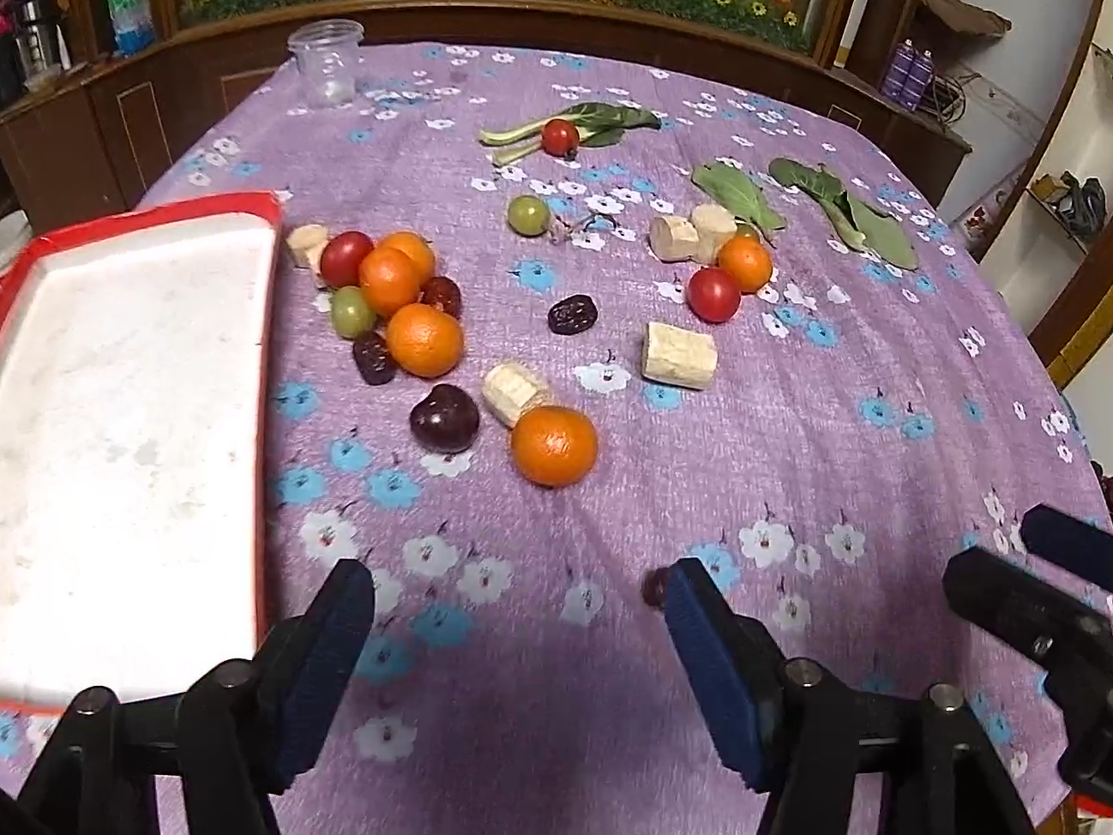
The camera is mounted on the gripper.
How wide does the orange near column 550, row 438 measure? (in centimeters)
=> 3.4 cm
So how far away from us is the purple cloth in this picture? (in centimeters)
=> 15.1 cm
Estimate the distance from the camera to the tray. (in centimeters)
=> 17.8 cm
